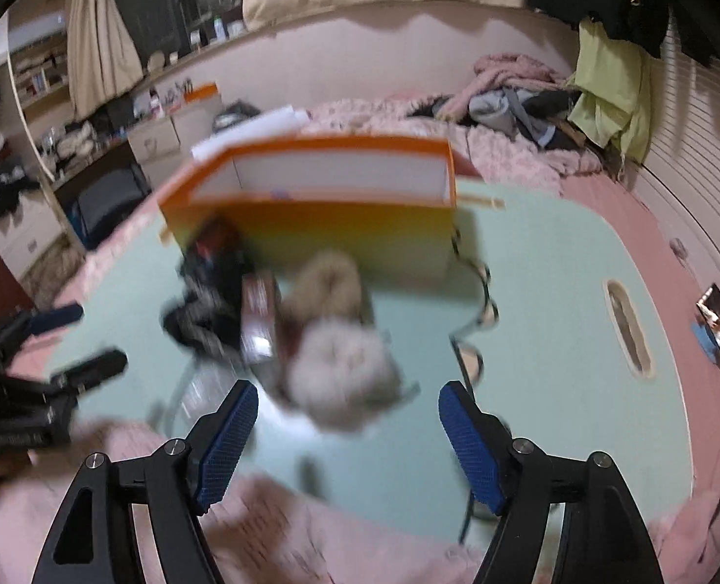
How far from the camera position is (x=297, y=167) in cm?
28.4

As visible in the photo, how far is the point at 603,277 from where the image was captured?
0.203m

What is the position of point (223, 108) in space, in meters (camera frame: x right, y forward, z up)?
(-0.738, 1.324, 1.037)

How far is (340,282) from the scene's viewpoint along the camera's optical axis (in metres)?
0.176

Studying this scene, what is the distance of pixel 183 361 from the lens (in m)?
0.175

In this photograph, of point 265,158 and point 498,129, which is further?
point 498,129

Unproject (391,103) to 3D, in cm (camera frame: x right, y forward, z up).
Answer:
(13.3, 103.3, 75.4)

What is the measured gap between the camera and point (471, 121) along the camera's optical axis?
78.4cm

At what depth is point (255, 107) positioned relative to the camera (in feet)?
4.189

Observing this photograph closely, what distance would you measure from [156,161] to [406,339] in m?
1.881

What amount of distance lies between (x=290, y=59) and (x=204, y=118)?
0.592 m

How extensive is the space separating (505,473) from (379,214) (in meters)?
0.145

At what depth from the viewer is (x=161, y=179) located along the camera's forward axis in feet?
4.725

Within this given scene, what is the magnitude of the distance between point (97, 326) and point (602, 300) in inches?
17.51

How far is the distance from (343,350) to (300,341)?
0.024 meters

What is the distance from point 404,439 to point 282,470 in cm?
6.4

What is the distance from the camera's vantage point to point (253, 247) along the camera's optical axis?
0.706 feet

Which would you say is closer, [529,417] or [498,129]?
[529,417]

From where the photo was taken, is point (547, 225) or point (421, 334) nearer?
point (421, 334)

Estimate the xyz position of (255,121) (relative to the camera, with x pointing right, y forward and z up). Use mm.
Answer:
(-420, 1054, 718)

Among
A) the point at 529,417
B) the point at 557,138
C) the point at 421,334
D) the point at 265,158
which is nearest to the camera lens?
the point at 529,417

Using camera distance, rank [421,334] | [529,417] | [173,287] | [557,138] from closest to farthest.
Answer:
[529,417]
[421,334]
[173,287]
[557,138]

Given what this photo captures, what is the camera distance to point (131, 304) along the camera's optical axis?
0.218m
